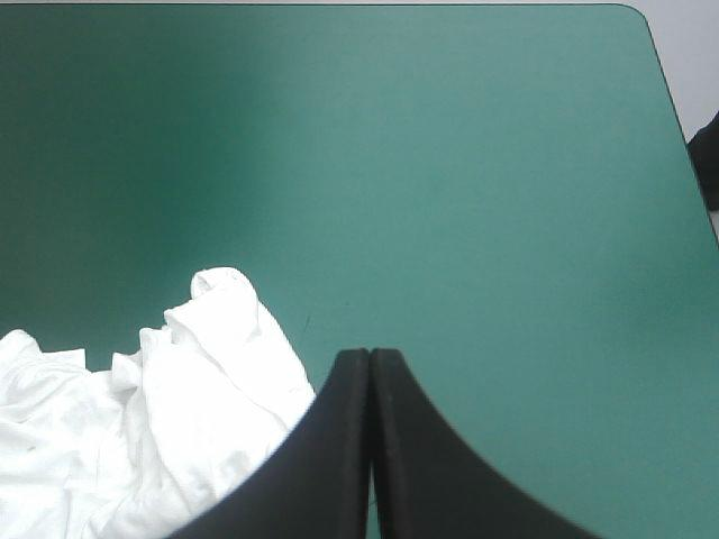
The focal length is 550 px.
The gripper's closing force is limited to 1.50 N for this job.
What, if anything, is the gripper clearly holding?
Nothing that can be clearly seen
Depth estimate for point (x=430, y=355), please. Report lengths in centimeters.
46.4
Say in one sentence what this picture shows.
A dark gripper points over a green surface with crumpled white fabric lying at the lower left.
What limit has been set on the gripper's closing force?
1.50 N
distance from camera to point (x=326, y=467) (centimeters)?
7.5
What's the length of the vector from point (x=243, y=358) to point (x=230, y=130) (centimeters)?
24.3
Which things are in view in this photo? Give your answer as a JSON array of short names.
["green surface", "crumpled white cloth", "dark gripper", "black object at the right edge"]
Find out if the point at (x=170, y=427) is farther than 60 cm from the camera
(yes/no)
No
